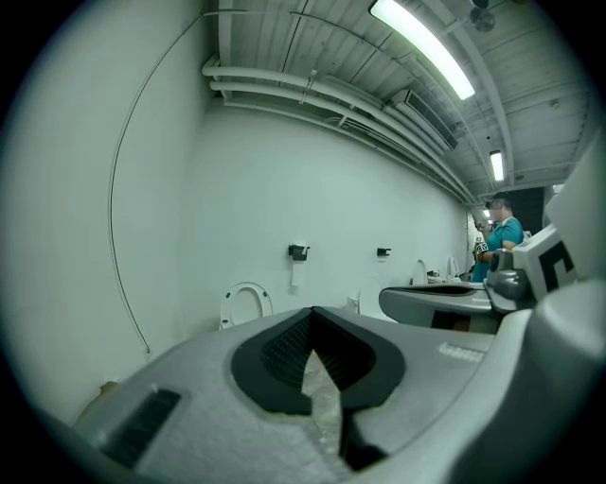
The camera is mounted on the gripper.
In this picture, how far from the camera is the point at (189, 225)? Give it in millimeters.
1041 mm
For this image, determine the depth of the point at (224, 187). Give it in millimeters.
1130 mm
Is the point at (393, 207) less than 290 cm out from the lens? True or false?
true
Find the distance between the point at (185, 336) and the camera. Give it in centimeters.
97.1 cm
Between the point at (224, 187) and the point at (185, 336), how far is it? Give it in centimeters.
146.0 cm
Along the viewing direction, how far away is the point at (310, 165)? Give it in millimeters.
1377 mm
